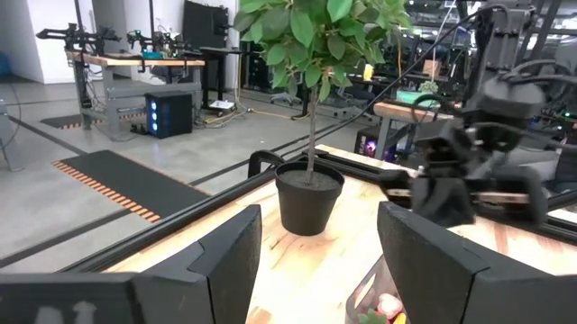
Projected onto the approach axis, the distance from the fingertips to the black plant pot at pixel 305,201 comes to 13.6 inches.
Projected onto the approach axis, the distance from the fingertips to the potted plant at pixel 315,35 comes to 11.6 inches.
In the gripper's frame, the potted plant at pixel 315,35 sits relative to its pointing line, up or down, at 3.3 inches up.
